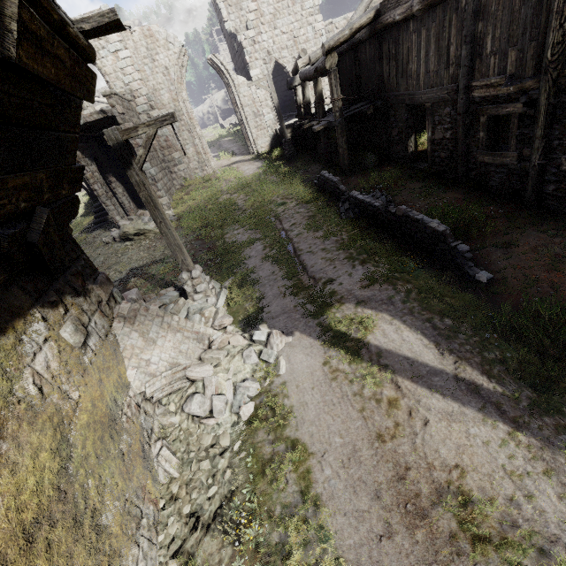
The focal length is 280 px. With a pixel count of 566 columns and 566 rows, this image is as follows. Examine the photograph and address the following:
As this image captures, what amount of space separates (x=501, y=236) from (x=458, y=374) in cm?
442

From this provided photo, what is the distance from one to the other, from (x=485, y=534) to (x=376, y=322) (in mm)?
3314

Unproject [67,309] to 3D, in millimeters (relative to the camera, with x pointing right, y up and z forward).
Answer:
(-3293, -413, 4328)

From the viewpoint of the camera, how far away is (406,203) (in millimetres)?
9570

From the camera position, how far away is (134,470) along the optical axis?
4148 mm

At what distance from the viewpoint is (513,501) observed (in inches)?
124

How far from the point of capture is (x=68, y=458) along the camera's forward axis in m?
3.18

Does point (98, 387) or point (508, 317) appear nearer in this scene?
point (98, 387)

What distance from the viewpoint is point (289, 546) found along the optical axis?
341 cm

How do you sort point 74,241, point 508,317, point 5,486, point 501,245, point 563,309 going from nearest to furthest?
point 5,486
point 563,309
point 508,317
point 74,241
point 501,245

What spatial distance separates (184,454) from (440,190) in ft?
34.3

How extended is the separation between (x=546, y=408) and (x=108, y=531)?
564cm

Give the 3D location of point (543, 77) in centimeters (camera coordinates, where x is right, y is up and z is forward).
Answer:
(568, 449, 618)

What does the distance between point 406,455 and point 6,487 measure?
4.30m

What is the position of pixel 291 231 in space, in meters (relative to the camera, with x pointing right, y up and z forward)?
(0.31, 1.90, 10.37)

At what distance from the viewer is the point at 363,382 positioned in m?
4.77

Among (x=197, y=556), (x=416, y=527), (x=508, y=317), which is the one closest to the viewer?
(x=416, y=527)

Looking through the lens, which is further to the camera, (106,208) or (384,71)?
(106,208)

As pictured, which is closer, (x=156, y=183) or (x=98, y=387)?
(x=98, y=387)

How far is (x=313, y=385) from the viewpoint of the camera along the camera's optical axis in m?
4.98

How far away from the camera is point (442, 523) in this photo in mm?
3186

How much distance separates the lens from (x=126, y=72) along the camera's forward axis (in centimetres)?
1830

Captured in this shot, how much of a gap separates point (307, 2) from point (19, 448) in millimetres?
26858
